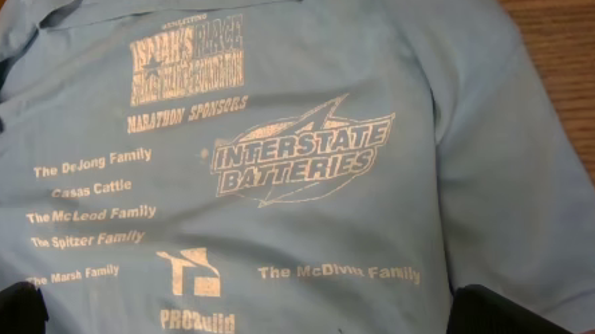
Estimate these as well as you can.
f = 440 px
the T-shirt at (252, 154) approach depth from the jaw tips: 171 millimetres
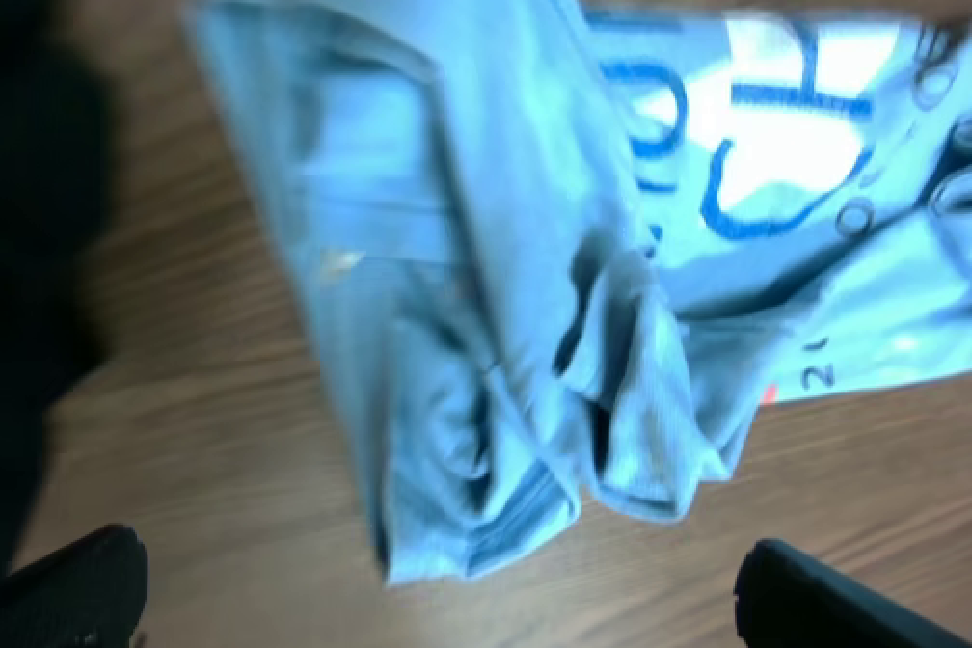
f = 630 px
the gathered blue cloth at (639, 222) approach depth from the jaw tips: 122 millimetres
